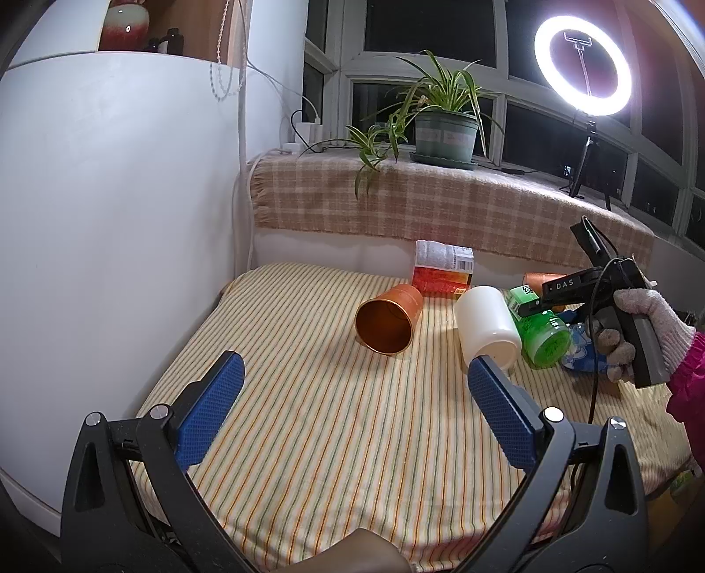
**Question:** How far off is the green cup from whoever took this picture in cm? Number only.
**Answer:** 26.3

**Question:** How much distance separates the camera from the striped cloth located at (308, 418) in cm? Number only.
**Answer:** 23.3

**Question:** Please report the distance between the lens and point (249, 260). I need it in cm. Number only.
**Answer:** 52.3

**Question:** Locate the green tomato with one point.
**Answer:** Green tomato not found.

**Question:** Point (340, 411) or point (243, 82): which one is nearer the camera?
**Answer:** point (340, 411)

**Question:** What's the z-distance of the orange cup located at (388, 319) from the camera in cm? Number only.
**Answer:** 35.1

